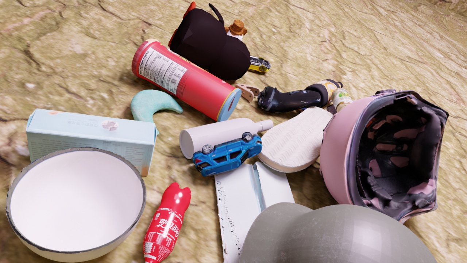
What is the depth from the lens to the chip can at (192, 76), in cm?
68.1
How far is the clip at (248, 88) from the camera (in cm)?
78.2
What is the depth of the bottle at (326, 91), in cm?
84.8
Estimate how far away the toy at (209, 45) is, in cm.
75.7
